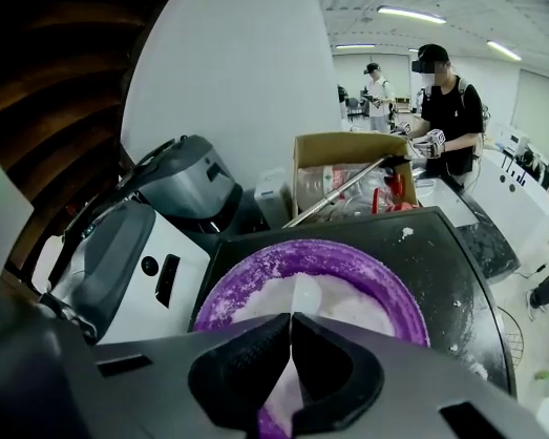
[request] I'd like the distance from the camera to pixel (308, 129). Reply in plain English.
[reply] Along the camera's viewing axis, pixel (308, 129) is 43.9 inches out.
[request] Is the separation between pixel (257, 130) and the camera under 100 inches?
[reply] Yes.
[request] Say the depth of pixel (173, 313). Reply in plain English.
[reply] Pixel (173, 313) sits 14.5 inches from the camera.
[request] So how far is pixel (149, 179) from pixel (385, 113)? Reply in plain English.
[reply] The segment joining pixel (149, 179) and pixel (385, 113) has a length of 136.3 inches.
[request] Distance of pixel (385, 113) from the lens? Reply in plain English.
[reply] Pixel (385, 113) appears at a camera distance of 87.3 inches.
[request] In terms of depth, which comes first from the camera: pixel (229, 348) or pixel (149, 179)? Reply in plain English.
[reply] In this photo, of pixel (229, 348) and pixel (149, 179), the one closer to the camera is pixel (229, 348).
